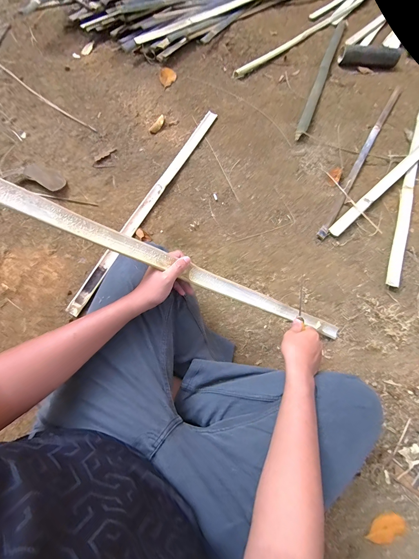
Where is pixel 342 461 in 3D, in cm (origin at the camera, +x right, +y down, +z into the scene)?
(20.8, 28.5, 41.3)

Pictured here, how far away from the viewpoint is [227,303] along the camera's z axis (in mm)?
767

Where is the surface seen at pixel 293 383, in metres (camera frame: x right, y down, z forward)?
(0.139, 0.174, 0.439)

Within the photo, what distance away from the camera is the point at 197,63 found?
1173 millimetres

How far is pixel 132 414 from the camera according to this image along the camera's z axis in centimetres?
43.5

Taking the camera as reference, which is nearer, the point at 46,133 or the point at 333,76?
the point at 46,133

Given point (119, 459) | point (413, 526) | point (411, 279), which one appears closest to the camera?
point (119, 459)

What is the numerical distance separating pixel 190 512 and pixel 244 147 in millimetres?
1044

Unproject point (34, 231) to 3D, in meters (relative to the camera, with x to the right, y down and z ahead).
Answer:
(-0.571, -0.157, 0.857)

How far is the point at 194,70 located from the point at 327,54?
2.055 feet

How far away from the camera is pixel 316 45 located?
4.109ft

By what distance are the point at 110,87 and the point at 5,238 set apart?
758 millimetres

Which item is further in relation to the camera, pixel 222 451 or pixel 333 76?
pixel 333 76

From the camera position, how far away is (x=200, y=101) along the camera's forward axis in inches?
42.87

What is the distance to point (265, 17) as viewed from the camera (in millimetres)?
1322

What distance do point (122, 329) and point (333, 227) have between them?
71.8cm

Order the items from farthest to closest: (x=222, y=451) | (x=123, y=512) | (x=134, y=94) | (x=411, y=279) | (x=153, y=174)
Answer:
1. (x=134, y=94)
2. (x=153, y=174)
3. (x=411, y=279)
4. (x=222, y=451)
5. (x=123, y=512)

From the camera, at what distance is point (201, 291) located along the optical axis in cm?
78.1

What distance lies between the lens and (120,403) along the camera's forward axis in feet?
1.446

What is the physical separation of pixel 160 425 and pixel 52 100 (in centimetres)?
128.3

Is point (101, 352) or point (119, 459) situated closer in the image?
point (119, 459)

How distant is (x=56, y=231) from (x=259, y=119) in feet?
2.818

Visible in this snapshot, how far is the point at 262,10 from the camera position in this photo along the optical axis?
53.30 inches
